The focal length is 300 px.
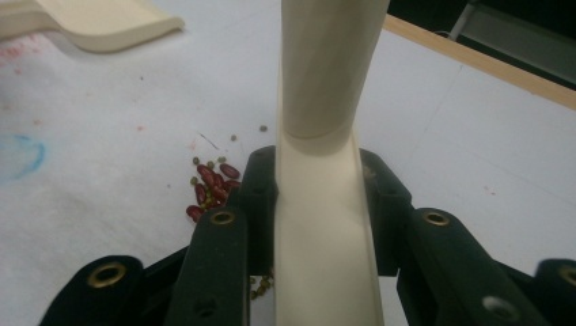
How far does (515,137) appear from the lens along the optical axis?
27.7cm

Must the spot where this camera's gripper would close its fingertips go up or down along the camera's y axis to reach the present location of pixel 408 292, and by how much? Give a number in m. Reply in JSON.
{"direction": "down", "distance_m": 0.025}

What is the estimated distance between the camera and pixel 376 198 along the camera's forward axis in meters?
0.081

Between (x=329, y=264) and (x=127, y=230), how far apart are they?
0.471ft

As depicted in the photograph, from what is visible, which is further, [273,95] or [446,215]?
[273,95]

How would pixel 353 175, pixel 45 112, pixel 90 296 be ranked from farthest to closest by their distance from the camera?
pixel 45 112, pixel 353 175, pixel 90 296

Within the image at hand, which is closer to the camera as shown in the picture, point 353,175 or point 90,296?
point 90,296

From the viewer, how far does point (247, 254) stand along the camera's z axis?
6.2cm

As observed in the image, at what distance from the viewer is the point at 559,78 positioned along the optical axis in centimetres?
135.6

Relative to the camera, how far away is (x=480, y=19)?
1.372 metres

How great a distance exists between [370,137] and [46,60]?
0.290 m

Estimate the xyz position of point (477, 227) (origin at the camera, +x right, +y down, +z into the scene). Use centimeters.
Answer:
(13.4, 4.6, 20.7)

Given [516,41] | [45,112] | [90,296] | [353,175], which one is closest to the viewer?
[90,296]

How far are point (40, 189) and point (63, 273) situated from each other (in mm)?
61

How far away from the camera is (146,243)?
169 mm

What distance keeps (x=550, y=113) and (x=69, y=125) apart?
0.451 metres

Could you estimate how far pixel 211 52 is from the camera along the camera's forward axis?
29.9cm

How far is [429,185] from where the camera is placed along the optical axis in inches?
8.88

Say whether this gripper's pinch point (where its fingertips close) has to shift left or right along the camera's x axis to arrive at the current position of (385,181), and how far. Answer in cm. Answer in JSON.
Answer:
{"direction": "right", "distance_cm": 1.9}

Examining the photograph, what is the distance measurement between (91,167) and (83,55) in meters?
0.138

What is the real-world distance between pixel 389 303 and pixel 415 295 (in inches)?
4.47

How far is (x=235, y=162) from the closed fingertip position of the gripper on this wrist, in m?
0.112

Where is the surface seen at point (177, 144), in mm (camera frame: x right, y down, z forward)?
(-81, -13, 218)

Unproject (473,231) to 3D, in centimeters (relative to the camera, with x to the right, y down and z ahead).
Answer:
(13.0, 4.8, 20.4)

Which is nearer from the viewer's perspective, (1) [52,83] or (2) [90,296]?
(2) [90,296]

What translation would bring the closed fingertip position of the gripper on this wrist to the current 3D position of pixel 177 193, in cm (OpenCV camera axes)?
(-8.1, 1.4, 8.0)

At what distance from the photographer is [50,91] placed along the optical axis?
23.5 cm
